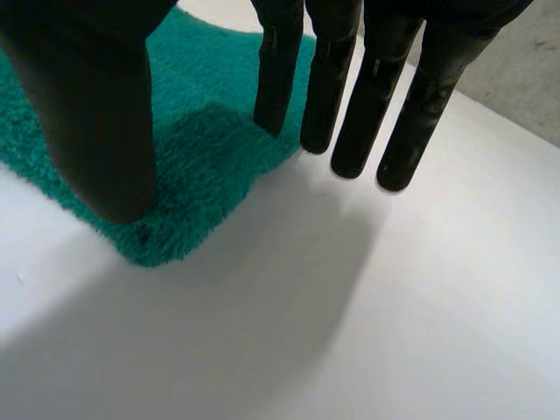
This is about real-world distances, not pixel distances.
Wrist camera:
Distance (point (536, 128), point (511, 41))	14.6 cm
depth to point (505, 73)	54.6 cm
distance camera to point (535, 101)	54.5 cm
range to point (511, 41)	52.5 cm
